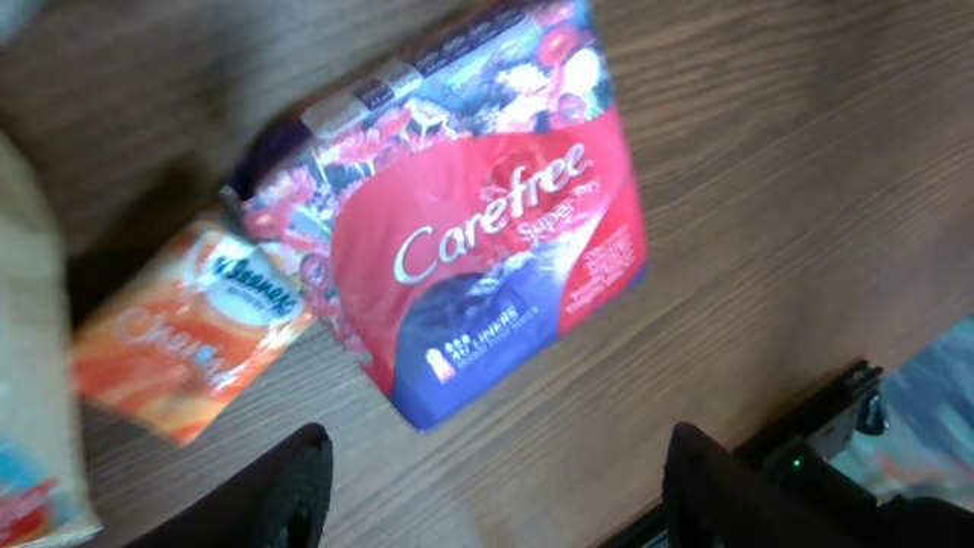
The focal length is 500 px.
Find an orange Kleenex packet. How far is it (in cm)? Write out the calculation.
Pixel: (190, 332)
Endpoints: (131, 282), (239, 392)
Apparent size = sqrt((239 - 131)^2 + (392 - 282)^2) = 154 px
True size: about 5.2 cm
Depth = focal length * true size / apparent size = 500 * 5.2 / 154 = 16.9 cm
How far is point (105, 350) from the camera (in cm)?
15.9
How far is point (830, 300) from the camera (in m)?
0.421
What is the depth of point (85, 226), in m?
0.166
